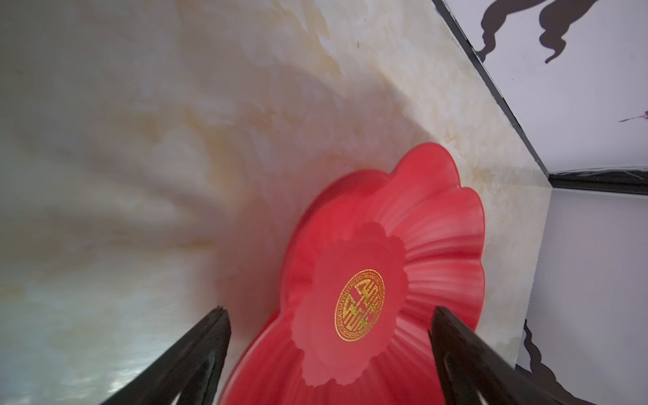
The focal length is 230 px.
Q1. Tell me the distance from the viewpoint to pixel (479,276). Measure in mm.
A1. About 217 mm

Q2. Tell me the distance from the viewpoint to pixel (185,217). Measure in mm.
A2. About 112 mm

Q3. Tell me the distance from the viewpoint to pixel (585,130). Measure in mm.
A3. About 424 mm

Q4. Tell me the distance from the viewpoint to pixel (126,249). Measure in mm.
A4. About 100 mm

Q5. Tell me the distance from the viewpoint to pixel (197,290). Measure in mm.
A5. About 119 mm

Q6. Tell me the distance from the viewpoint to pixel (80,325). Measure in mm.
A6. About 95 mm

